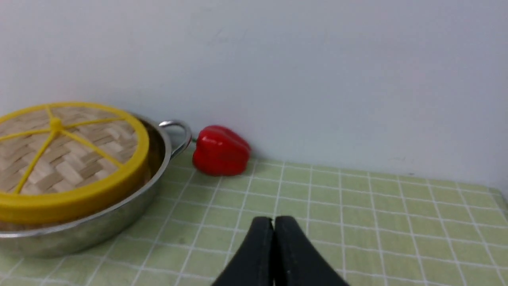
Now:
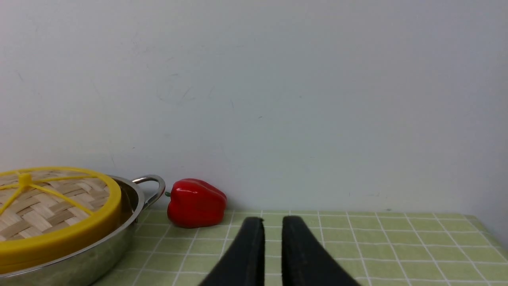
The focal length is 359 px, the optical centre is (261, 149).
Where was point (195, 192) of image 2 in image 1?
[220, 143]
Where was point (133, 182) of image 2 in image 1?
[160, 125]
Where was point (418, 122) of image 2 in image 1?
[462, 93]
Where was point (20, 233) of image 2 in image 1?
[54, 186]
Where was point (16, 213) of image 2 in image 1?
[49, 163]
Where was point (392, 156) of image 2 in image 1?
[426, 124]
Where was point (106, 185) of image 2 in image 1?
[134, 130]
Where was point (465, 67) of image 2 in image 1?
out of view
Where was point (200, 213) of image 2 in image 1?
[223, 164]
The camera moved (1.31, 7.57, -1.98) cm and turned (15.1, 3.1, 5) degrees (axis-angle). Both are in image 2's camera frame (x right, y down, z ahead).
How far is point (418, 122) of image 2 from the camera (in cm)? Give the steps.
Match in image 1: (462, 93)
Lens distortion: small
With the camera's turn undone = (462, 93) rotated by (-15.1, -3.1, -5) degrees = (434, 173)
Disparity in y = 173 − 122 = 51 px
Pixels from centre = 173 − 149 = 24 px
Depth = (focal length × move down − pixels from centre × move ahead) ÷ disparity = (359 × 7.57 − 24 × (-1.98)) ÷ 51 = (2717.63 − (-47.52)) ÷ 51 = 2765.15 ÷ 51 = 54.2 cm
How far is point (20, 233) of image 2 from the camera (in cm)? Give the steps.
Match in image 1: (54, 186)
Lens distortion: small
With the camera's turn undone = (54, 186) rotated by (-15.1, -3.1, -5) degrees = (19, 311)
Disparity in y = 311 − 233 = 78 px
Pixels from centre = 311 − 149 = 162 px
Depth = (focal length × move down − pixels from centre × move ahead) ÷ disparity = (359 × 7.57 − 162 × (-1.98)) ÷ 78 = (2717.63 − (-320.76)) ÷ 78 = 3038.39 ÷ 78 = 39.0 cm
